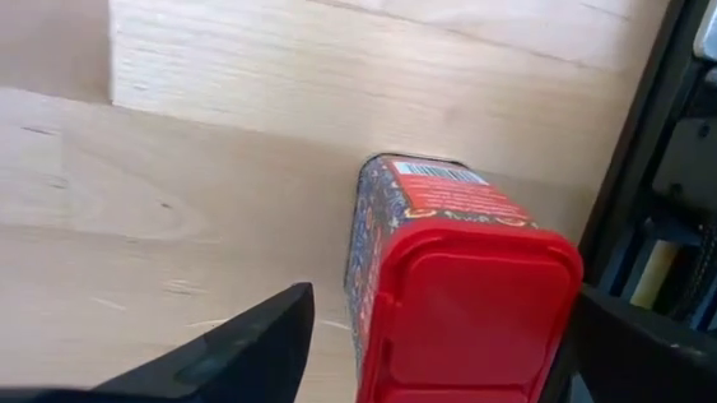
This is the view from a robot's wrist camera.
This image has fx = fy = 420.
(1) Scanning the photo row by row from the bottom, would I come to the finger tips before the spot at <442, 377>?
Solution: no
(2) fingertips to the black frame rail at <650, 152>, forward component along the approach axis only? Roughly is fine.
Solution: 6 cm
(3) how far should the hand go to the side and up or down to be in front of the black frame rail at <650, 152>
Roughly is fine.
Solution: right: 8 cm, then up: 3 cm
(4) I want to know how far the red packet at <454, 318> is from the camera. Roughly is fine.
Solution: 9 cm
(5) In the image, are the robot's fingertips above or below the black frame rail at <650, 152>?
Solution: below
